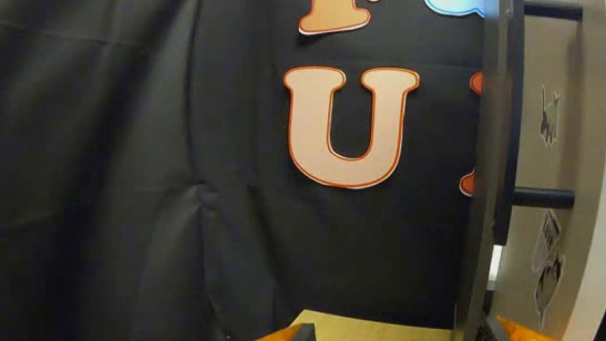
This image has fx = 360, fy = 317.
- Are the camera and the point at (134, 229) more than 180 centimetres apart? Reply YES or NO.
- NO
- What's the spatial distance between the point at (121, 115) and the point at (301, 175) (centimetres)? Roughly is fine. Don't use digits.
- fifty-two centimetres
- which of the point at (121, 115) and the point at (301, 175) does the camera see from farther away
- the point at (301, 175)
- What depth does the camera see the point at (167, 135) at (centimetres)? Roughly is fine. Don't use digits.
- ninety-one centimetres
